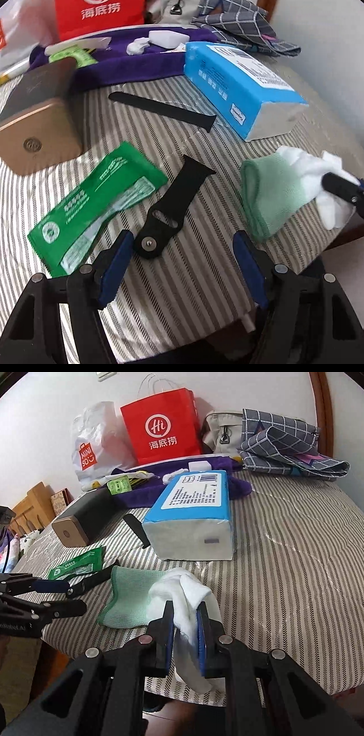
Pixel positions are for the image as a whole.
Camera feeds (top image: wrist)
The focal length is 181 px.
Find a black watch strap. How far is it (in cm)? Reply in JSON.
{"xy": [169, 208], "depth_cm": 13.8}
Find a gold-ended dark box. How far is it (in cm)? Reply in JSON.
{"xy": [37, 117], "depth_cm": 9.3}
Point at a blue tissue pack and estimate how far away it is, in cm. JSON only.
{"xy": [239, 85], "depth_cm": 14.5}
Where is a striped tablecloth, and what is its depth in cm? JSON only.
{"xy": [187, 276], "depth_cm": 11.7}
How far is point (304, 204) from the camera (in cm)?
15.0
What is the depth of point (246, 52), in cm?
36.4
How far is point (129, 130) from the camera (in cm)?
16.9
